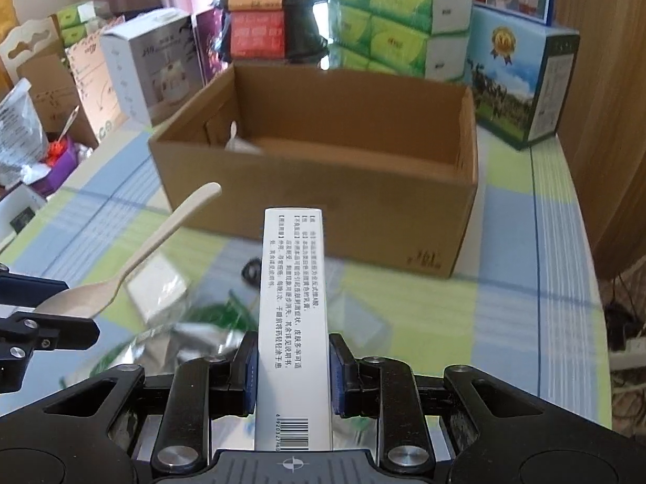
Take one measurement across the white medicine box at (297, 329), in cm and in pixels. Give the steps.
Actual size ≈ 2.4 cm
Edges: (258, 329), (328, 329)
Apparent size = 328 − 258 = 70 px
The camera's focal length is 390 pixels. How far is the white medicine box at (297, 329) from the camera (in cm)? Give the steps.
Distance from the camera = focal length × actual size ÷ apparent size = 390 × 2.4 ÷ 70 = 13.4 cm
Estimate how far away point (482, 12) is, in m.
0.474
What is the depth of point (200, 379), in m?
0.085
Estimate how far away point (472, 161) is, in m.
0.333
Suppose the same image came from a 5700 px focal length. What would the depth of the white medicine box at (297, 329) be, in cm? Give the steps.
Distance from the camera = focal length × actual size ÷ apparent size = 5700 × 2.4 ÷ 70 = 195.4 cm
